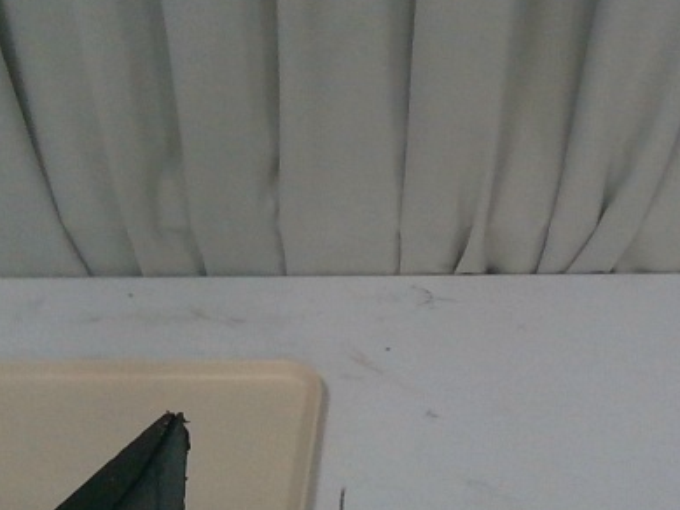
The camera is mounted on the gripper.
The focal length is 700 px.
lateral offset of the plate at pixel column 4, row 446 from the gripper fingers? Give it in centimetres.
Left: 25.7 cm
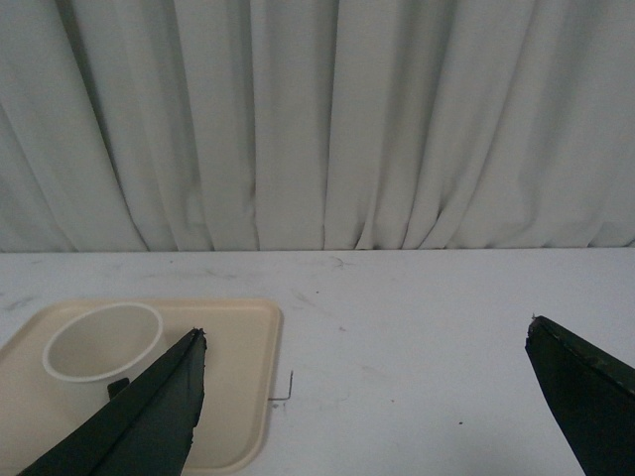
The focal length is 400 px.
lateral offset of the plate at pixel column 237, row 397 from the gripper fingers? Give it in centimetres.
Left: 8.8 cm
